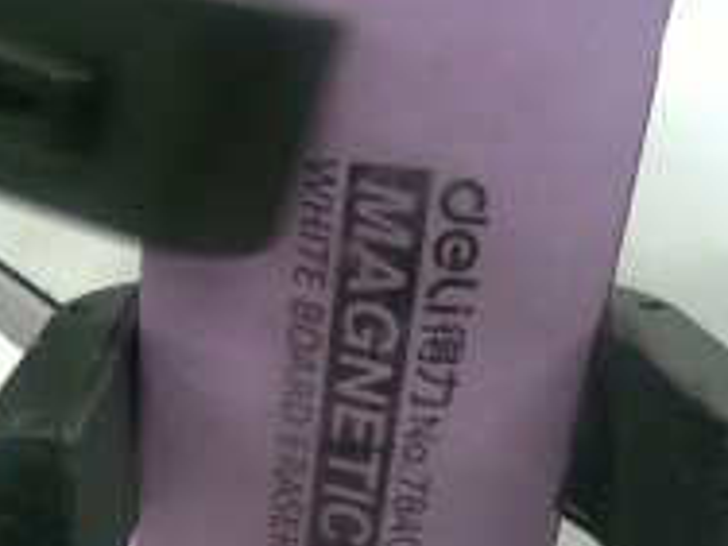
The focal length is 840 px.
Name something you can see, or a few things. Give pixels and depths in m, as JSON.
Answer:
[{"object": "eraser", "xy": [412, 300], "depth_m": 0.080}]

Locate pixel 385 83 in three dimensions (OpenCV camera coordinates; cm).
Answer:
(0.2, -1.6, 7.4)

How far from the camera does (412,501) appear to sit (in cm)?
8.7

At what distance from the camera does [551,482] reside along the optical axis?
90 millimetres

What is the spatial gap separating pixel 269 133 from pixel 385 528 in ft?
0.139

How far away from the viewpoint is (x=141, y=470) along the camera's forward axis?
8.5 cm

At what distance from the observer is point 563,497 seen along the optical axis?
92 millimetres

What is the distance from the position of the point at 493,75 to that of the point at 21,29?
0.040 m

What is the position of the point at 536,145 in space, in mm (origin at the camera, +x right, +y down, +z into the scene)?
(15, -11, 78)

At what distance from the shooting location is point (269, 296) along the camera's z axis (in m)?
0.079

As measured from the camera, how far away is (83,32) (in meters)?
0.066

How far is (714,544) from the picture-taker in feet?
0.231

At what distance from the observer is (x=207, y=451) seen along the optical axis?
83mm
